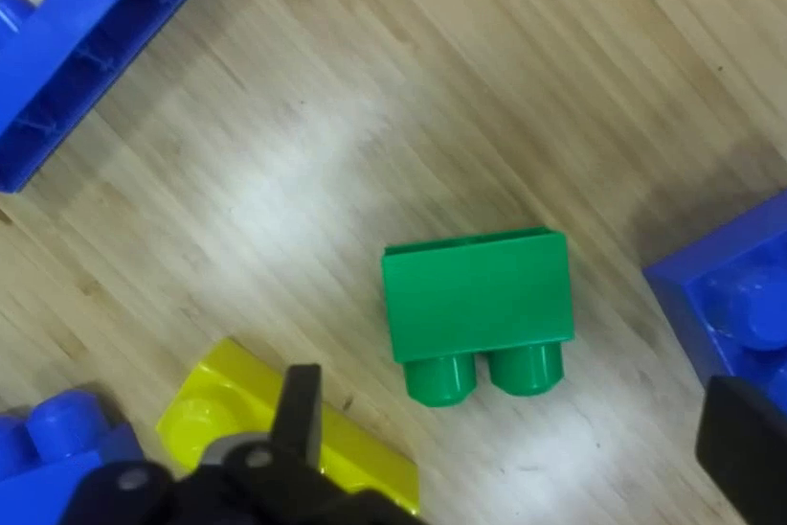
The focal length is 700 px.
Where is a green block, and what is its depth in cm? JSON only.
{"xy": [477, 286], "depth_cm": 23.6}
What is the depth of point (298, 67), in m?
0.262
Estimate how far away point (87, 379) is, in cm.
29.3
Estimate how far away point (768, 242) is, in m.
0.228
